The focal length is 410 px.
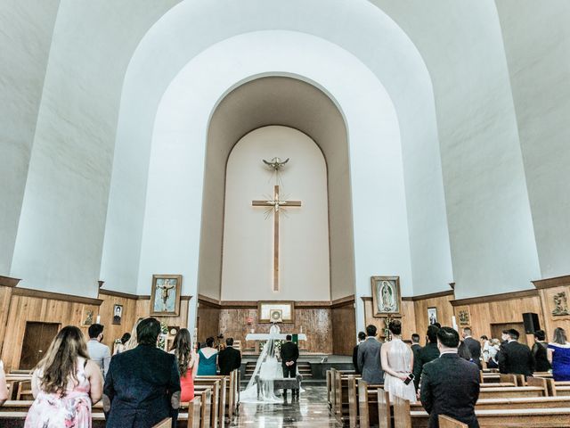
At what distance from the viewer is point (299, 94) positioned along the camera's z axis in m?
14.0

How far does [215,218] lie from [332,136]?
5.00 meters

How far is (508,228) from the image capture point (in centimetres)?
763

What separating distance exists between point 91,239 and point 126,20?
508cm

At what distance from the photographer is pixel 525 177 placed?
7133 millimetres

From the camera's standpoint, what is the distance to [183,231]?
1131cm

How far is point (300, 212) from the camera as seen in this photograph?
635 inches

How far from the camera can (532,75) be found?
677 centimetres

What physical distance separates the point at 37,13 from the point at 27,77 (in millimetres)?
1165

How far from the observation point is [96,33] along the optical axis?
8.68 m

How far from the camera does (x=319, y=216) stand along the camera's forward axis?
636 inches

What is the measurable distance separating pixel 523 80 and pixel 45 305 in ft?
29.7

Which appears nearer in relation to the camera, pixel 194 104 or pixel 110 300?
pixel 110 300

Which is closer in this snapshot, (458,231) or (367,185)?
(458,231)

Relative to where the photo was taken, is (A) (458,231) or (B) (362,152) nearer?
(A) (458,231)

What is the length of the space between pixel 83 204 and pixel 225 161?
8.17m

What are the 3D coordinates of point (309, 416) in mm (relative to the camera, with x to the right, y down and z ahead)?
(383, 3167, 6434)

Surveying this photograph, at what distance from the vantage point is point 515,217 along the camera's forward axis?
24.6 ft

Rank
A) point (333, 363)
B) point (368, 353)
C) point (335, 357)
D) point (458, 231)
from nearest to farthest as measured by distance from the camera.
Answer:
1. point (368, 353)
2. point (458, 231)
3. point (333, 363)
4. point (335, 357)

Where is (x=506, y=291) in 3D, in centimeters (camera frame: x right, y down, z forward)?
(411, 143, 764)

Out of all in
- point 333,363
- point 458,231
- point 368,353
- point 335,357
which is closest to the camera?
point 368,353

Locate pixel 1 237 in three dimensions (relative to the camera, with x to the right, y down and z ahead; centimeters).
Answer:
(-423, 35, 614)

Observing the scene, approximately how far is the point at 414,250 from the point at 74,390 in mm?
10026
